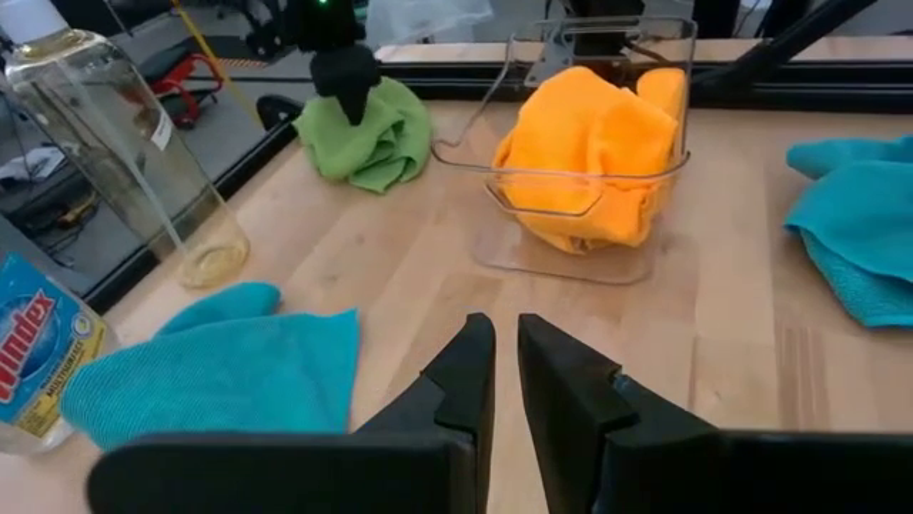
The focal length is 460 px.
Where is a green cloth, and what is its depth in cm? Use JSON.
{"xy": [368, 154], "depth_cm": 49.7}
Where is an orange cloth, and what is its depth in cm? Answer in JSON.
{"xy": [591, 130], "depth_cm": 36.5}
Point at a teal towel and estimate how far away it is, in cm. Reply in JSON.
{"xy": [243, 369], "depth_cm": 30.3}
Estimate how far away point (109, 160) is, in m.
0.337
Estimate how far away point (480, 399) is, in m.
0.067
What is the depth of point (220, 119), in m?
3.013
